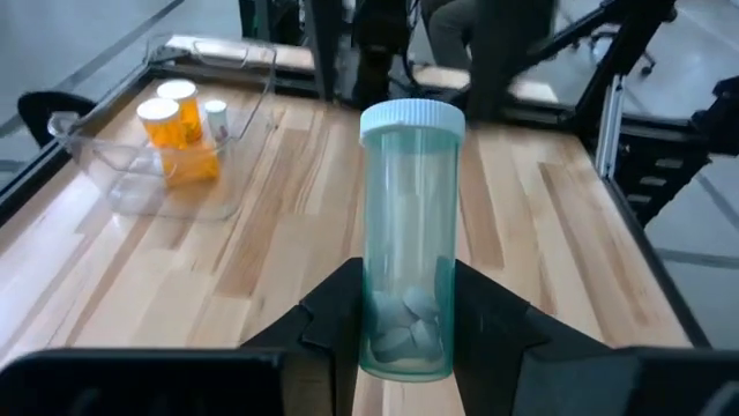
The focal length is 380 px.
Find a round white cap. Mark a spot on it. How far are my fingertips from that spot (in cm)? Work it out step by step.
Where the fingertips would meet: at (406, 276), depth ≈ 11.0 cm
Round white cap: at (409, 113), depth ≈ 8.8 cm
Ahead = object depth − fingertip depth = 8.8 − 11.0 = -2.2 cm
Right of the fingertips ≈ -0.1 cm
Down from the fingertips ≈ -4.2 cm
Total distance = √(ahead² + right² + down²) = √((-2.2)² + (-0.1)² + (-4.2)²) = 4.7 cm
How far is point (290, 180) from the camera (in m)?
0.488
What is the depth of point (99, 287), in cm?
35.5
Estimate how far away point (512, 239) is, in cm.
45.7
